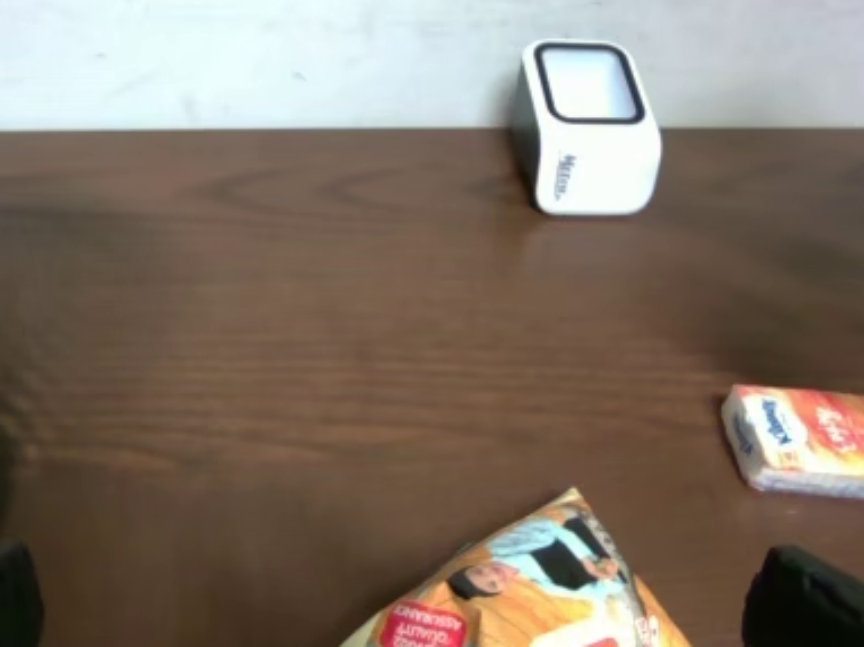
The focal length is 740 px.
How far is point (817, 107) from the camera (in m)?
0.642
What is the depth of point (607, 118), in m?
0.497
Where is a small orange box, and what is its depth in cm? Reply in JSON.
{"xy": [817, 440], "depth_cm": 35.1}
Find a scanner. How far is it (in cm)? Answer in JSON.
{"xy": [593, 127], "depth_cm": 48.7}
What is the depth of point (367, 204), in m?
0.519
